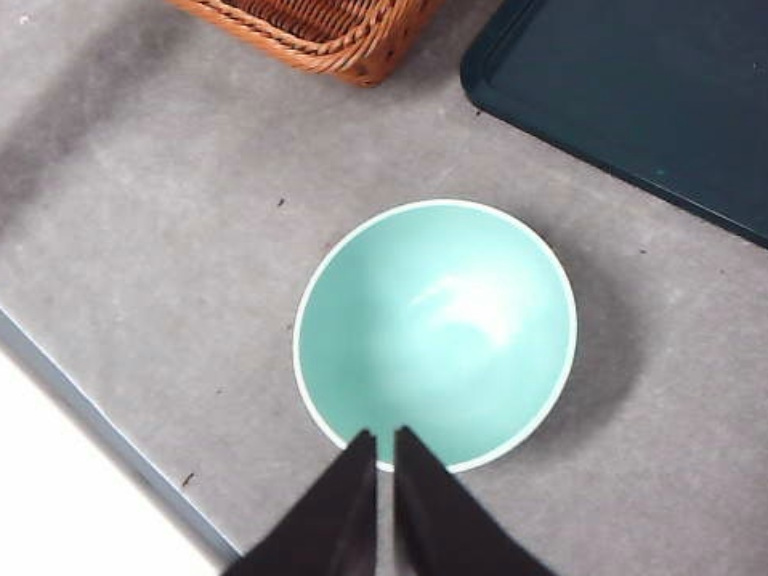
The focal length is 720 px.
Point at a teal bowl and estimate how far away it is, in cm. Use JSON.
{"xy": [435, 328], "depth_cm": 35.3}
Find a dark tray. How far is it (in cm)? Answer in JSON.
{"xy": [687, 40], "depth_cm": 36.8}
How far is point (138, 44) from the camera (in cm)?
50.0
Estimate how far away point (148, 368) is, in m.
0.398
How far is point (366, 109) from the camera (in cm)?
42.0
